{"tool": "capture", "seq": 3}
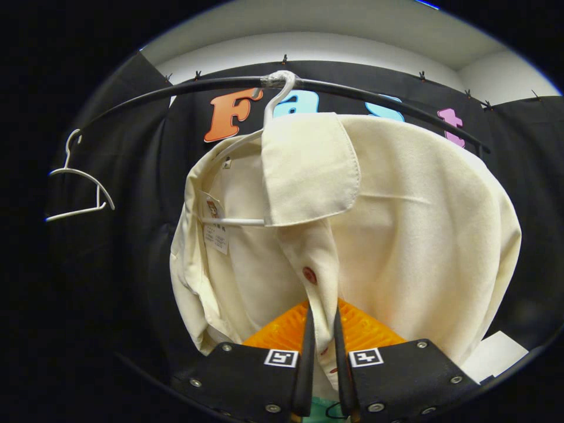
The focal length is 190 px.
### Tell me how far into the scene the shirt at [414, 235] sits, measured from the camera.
9 cm

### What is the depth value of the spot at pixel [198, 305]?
26 cm

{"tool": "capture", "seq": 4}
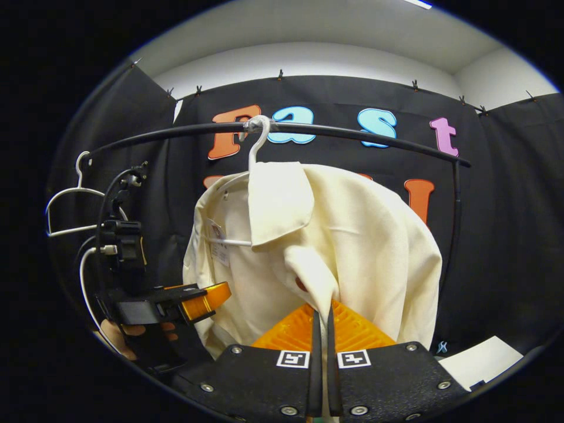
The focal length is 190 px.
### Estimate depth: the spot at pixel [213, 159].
92 cm

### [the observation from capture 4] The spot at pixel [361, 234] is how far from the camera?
15 cm

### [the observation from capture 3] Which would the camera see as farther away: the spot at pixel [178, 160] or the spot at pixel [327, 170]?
The spot at pixel [178, 160]

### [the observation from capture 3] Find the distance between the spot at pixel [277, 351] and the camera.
6 cm

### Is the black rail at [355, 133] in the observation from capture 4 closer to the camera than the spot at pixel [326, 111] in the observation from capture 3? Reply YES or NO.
YES

